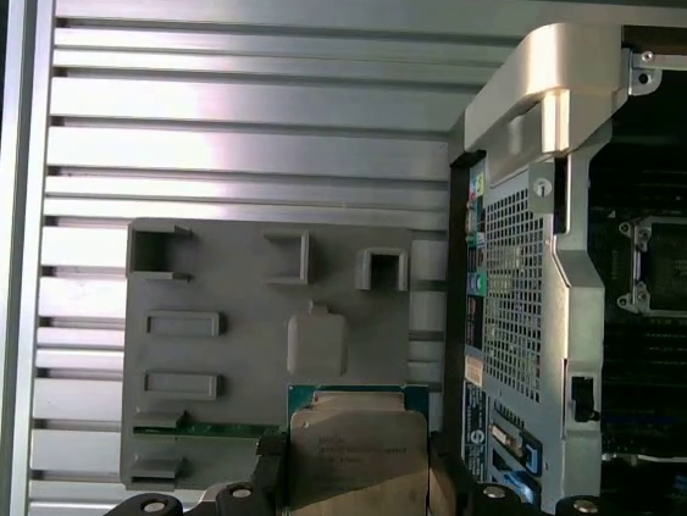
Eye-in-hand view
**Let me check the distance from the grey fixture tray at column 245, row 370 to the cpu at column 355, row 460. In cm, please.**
23.6 cm

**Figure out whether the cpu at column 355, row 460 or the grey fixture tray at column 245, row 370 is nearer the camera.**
the cpu

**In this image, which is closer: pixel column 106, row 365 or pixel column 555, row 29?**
pixel column 555, row 29

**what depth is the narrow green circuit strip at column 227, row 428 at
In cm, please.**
36.1 cm

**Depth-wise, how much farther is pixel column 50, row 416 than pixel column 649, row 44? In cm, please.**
14.8 cm

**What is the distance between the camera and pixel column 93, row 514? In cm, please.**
36.6 cm

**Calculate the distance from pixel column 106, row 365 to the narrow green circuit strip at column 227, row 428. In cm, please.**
10.9 cm

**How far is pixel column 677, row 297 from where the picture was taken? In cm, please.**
36.9 cm

